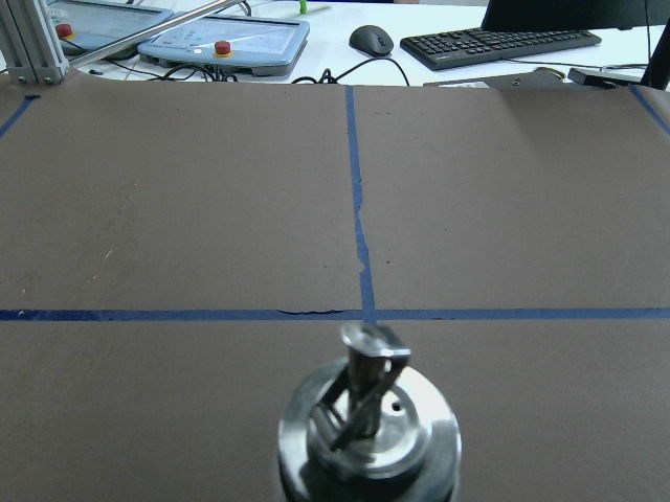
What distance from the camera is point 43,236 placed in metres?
0.424

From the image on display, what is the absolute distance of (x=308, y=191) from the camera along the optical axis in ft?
1.598

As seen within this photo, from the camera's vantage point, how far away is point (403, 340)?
36.1 cm

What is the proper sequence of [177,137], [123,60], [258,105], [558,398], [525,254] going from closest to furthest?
[558,398]
[525,254]
[177,137]
[258,105]
[123,60]

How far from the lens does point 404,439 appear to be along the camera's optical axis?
12.8 cm

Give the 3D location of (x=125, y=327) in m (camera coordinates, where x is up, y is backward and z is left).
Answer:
(-0.058, -0.357, 0.156)

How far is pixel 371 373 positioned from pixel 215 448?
22.5cm

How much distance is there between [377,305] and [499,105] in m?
0.396

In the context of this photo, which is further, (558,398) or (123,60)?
(123,60)

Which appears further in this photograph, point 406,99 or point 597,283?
point 406,99

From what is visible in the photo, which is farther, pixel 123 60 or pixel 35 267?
pixel 123 60

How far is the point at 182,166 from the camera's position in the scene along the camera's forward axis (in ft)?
1.670

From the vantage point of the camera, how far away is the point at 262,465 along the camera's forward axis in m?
0.289

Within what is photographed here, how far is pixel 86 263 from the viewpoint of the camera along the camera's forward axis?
40.3 cm

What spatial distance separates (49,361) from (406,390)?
0.969ft

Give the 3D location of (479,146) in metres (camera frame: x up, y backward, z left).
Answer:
(0.120, -0.564, -0.167)

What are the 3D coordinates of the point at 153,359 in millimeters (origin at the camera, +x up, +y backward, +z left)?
(-77, -339, 128)

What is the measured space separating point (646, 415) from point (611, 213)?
22.7 cm

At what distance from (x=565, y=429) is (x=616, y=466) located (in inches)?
1.33

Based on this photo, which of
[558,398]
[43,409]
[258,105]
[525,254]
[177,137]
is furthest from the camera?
[258,105]

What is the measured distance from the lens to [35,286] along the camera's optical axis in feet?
1.257

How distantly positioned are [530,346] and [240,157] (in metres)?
0.346

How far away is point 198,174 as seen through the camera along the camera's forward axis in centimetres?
50.1
